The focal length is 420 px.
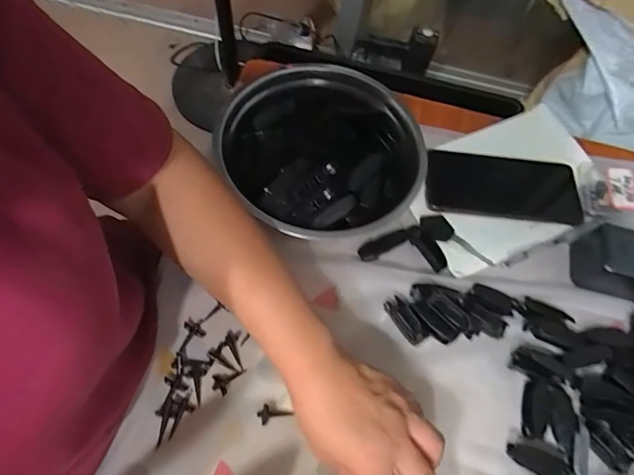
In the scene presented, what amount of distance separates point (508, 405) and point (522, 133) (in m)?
0.297

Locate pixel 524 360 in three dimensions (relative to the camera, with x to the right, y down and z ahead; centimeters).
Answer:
(18.7, 11.1, 39.2)

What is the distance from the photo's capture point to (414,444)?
0.306 m

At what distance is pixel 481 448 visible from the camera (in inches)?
14.51

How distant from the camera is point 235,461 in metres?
0.343

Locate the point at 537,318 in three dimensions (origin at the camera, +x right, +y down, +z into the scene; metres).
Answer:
(0.209, 0.077, 0.413)

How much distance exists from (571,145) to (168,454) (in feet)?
1.690

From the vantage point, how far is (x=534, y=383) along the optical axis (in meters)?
0.393

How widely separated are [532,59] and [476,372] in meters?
1.041

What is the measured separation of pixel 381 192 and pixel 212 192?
6.67 inches

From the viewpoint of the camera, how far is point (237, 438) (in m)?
0.349

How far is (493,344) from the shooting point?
0.403 m

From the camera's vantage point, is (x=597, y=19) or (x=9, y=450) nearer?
(x=9, y=450)

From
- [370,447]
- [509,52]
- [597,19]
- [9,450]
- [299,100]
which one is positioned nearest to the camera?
[9,450]

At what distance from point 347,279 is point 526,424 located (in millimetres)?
201

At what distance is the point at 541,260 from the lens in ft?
1.466

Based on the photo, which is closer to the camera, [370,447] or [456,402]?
[370,447]

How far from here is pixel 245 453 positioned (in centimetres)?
34.6

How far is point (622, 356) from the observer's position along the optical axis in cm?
40.1

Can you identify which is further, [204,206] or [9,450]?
[204,206]

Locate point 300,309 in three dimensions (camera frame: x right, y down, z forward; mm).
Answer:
(-12, 53, 311)

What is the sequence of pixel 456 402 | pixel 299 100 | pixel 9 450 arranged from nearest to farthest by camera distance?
pixel 9 450
pixel 456 402
pixel 299 100

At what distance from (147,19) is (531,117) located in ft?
4.005
